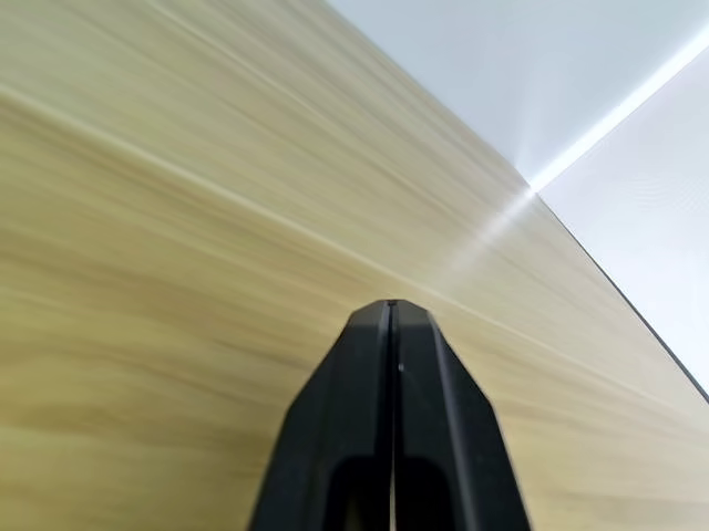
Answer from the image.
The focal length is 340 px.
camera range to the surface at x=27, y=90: 10.7 cm
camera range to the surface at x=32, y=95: 10.7 cm
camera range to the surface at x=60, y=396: 7.2 cm
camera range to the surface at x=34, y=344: 7.4 cm
